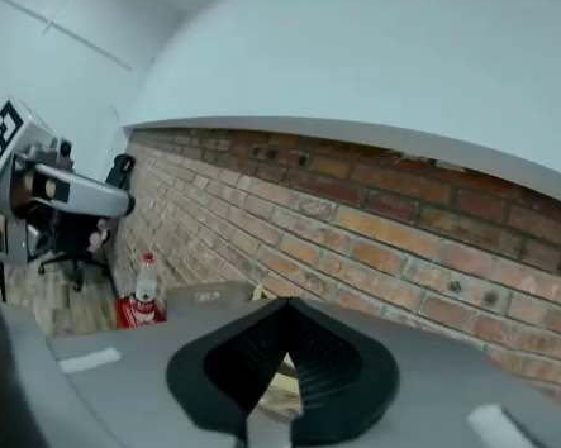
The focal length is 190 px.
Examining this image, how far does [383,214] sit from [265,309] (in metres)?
0.378

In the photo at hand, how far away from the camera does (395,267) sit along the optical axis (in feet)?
1.193

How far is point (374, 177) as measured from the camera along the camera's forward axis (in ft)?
1.330

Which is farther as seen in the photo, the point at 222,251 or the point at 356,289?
the point at 222,251

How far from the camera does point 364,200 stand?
1.363ft

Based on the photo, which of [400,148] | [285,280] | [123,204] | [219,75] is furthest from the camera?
[219,75]

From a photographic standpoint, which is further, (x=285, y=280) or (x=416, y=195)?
(x=285, y=280)

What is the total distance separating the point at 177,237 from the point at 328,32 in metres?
0.945

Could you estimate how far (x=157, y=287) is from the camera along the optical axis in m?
0.893

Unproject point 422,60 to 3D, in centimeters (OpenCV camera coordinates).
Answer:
(26.9, -30.9, 22.9)

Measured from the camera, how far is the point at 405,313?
1.114 ft

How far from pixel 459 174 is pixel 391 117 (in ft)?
0.683

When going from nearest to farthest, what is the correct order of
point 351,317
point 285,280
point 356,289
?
1. point 351,317
2. point 356,289
3. point 285,280

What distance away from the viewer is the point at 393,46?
260 mm

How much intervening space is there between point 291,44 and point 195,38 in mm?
1167

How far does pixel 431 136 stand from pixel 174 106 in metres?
1.066

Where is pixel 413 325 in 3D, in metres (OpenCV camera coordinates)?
(0.270, 0.220, 0.325)

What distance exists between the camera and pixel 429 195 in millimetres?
334

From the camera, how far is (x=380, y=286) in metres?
0.376

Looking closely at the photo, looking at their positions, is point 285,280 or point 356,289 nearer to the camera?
point 356,289

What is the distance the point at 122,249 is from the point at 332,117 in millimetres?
1777

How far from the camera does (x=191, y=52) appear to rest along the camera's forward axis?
894mm

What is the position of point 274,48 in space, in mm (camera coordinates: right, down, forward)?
(-29, -541, 453)
